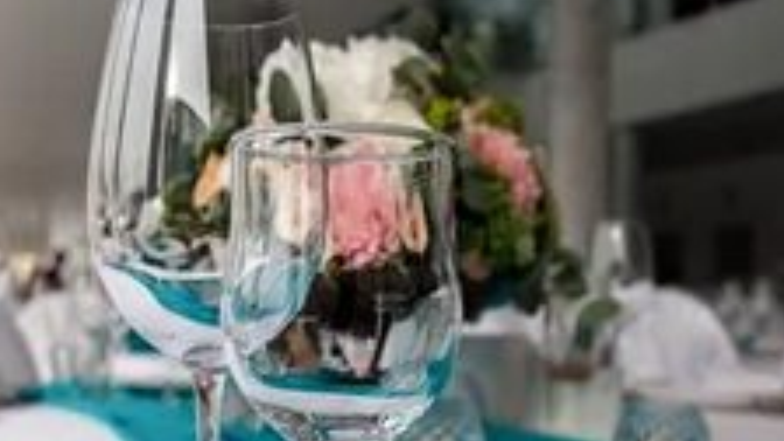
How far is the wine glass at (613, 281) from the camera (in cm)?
197.3
